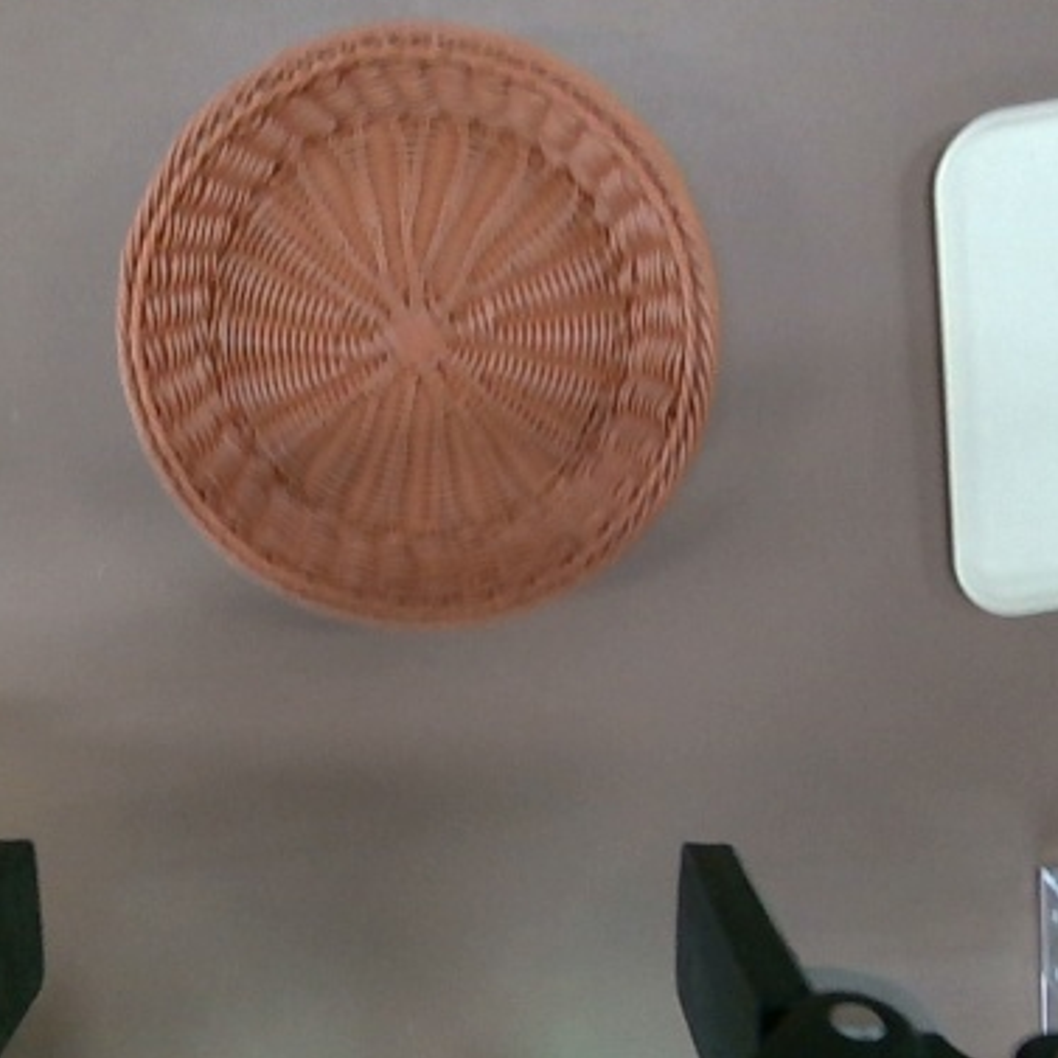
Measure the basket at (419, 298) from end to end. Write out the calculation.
Physical size ≈ 29.1 cm
Edges: (418, 23), (418, 621)
Size in pixels = 621 - 23 = 598 px
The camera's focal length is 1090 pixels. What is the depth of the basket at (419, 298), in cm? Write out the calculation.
Depth = focal length * physical size / size in pixels = 1090 * 29.1 / 598 = 53.0 cm
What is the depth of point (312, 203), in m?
0.554
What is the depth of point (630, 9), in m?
0.534
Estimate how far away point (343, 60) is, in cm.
50.5
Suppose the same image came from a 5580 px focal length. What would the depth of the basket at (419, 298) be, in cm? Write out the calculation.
Depth = focal length * physical size / size in pixels = 5580 * 29.1 / 598 = 271.5 cm
